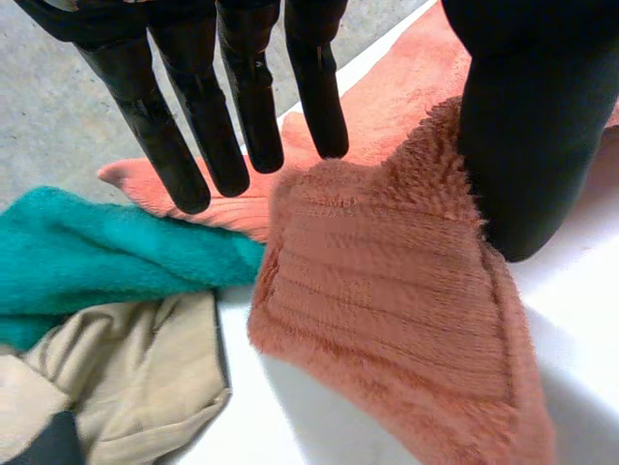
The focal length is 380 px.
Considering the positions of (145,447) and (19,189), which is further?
(19,189)

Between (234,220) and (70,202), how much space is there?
139 millimetres

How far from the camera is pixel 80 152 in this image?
21.92 inches

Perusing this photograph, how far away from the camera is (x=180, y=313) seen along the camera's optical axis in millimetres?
256

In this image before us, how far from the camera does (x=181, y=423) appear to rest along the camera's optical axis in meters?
0.162

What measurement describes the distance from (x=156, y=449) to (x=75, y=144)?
532 millimetres

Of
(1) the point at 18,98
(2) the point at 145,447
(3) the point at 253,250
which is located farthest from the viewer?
(1) the point at 18,98

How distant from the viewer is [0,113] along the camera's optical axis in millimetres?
510

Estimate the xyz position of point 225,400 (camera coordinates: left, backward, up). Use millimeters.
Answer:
(39, -176, -77)

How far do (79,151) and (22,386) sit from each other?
445 millimetres

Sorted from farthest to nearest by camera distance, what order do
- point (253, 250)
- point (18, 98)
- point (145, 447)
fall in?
1. point (18, 98)
2. point (253, 250)
3. point (145, 447)

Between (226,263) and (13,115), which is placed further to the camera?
(13,115)

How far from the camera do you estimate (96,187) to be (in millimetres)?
583

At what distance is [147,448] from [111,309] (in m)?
0.116

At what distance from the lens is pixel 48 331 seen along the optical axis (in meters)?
0.246

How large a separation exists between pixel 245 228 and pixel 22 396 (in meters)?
0.148

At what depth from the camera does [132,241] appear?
24.5 centimetres

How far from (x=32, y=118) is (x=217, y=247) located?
0.471 metres

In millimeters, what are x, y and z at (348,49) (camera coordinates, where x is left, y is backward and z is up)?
(-68, -671, 330)

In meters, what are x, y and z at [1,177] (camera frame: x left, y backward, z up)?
(0.440, -0.535, 0.082)

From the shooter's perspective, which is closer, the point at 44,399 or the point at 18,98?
the point at 44,399

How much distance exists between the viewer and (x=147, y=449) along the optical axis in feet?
0.508

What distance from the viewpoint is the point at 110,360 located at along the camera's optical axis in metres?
0.249
